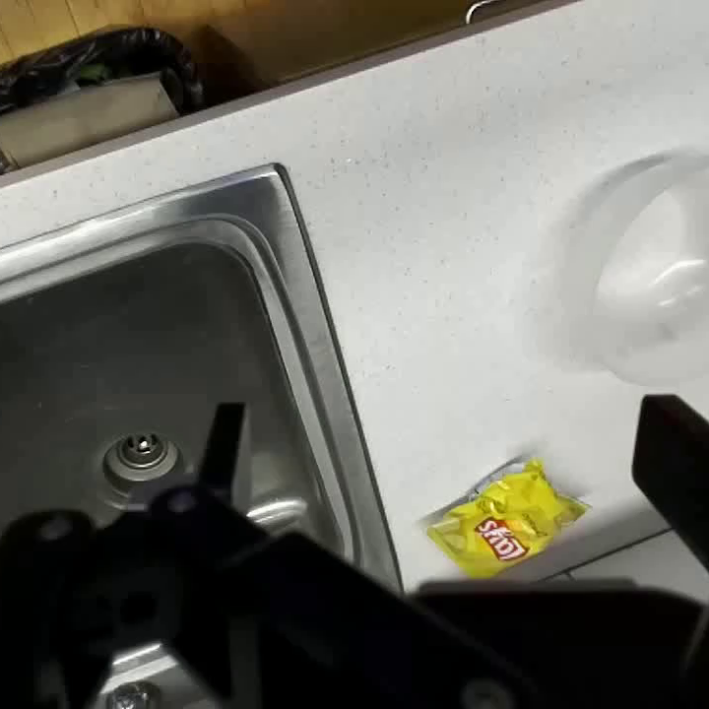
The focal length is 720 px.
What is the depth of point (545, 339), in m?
0.68
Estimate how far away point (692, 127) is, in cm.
61.2
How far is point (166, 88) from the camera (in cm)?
88.1
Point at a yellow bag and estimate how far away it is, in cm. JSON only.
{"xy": [500, 528], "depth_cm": 73.3}
